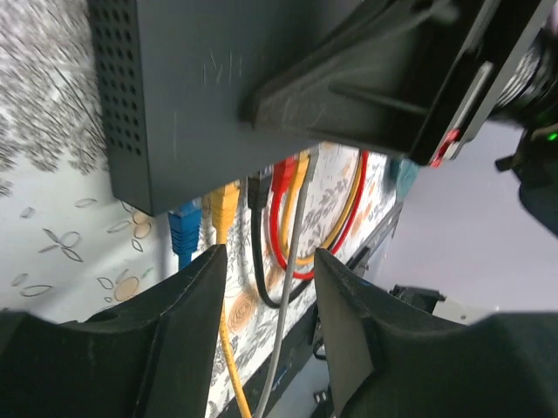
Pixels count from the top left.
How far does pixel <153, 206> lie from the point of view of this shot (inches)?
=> 4.8 inches
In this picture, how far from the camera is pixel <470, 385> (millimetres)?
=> 37 millimetres
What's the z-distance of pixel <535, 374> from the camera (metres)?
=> 0.030 metres
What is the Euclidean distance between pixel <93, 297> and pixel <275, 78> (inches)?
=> 4.8 inches
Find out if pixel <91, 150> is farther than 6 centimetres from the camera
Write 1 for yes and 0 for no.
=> 1
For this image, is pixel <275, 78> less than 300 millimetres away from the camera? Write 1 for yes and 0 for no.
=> 1
